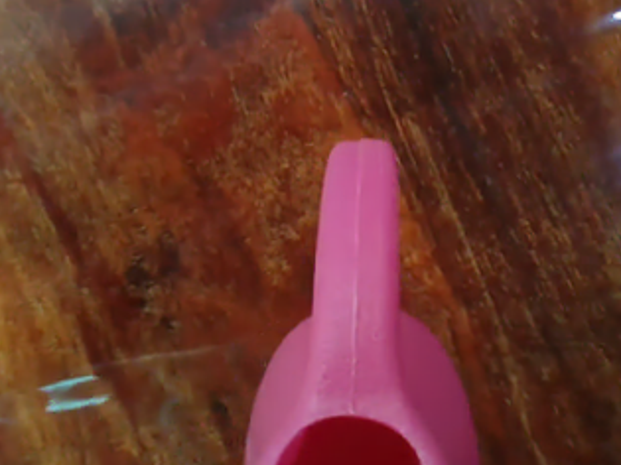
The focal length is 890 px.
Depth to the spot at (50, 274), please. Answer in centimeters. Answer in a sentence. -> The spot at (50, 274) has a depth from the camera of 50.9 cm.
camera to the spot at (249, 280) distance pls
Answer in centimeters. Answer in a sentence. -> The depth of the spot at (249, 280) is 49.5 cm.
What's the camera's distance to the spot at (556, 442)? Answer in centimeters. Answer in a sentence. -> The z-distance from the camera to the spot at (556, 442) is 46.5 cm.
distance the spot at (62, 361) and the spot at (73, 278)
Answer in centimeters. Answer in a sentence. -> The spot at (62, 361) and the spot at (73, 278) sit about 4.6 cm from each other.
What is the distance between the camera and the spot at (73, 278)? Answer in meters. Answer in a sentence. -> The range from the camera to the spot at (73, 278) is 0.507 m.
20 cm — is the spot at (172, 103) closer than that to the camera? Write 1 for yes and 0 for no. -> 0
